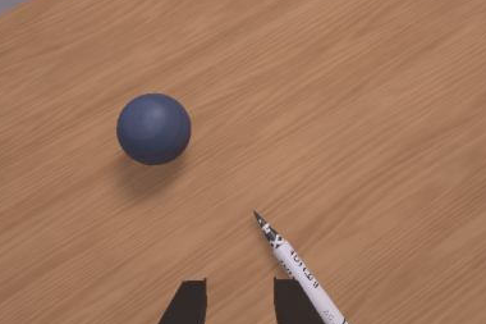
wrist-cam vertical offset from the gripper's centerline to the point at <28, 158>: 0.8 inches up
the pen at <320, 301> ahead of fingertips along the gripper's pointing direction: 1.4 inches
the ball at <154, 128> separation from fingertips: 3.2 inches
